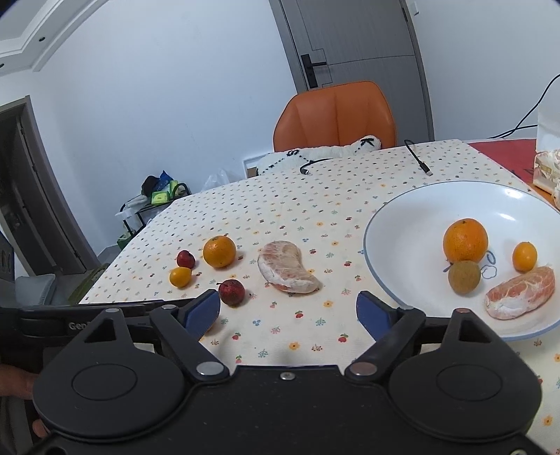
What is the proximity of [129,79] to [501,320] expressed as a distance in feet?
7.622

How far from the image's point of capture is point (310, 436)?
0.121ft

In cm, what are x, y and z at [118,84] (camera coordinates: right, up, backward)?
(-137.1, 117.5, -152.8)

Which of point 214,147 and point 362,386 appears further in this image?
point 214,147

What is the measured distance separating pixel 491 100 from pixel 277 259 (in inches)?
47.12

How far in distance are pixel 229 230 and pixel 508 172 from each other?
1.499 ft

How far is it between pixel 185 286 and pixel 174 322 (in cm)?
23.3

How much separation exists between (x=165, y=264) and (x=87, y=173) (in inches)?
96.87

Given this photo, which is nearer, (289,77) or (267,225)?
(267,225)

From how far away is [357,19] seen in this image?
1230 mm

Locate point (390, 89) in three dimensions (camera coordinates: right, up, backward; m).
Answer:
(0.677, 0.937, -1.463)

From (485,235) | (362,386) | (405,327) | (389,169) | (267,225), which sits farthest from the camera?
(389,169)

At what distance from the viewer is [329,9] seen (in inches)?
47.79

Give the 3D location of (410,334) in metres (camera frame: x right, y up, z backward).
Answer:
(0.038, -0.032, -0.070)

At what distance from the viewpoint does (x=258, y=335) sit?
0.667 ft

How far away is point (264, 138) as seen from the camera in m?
1.732

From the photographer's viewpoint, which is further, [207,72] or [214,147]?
[214,147]

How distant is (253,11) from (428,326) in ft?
6.270

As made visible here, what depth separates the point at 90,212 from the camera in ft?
7.121

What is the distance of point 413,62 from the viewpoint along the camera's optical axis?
1.333 metres

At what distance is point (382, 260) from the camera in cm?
20.0

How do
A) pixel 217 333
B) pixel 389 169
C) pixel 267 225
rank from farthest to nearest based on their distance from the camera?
pixel 389 169, pixel 267 225, pixel 217 333

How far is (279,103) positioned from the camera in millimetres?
1600
